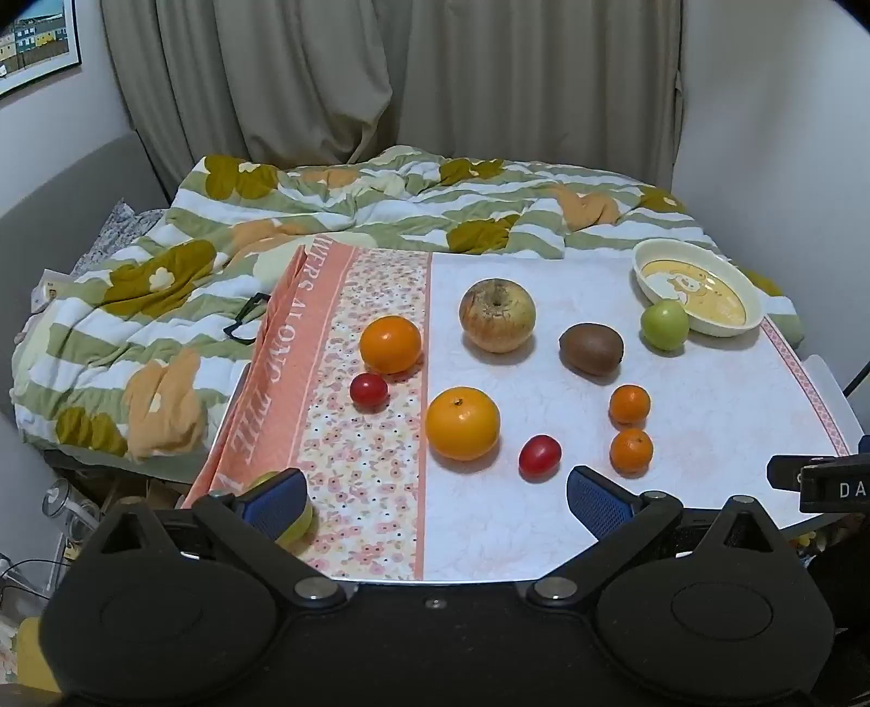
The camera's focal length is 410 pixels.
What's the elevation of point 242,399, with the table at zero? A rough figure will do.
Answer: It's 4 cm up.
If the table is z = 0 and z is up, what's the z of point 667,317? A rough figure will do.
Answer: Its height is 4 cm.
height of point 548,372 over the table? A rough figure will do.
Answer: It's 0 cm up.
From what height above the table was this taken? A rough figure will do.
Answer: It's 28 cm up.
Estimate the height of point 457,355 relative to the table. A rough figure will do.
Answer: Its height is 0 cm.
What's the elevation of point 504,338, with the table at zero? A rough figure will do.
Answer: Its height is 3 cm.
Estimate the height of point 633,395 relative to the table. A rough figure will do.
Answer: Its height is 3 cm.
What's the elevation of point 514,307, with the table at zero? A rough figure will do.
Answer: Its height is 5 cm.
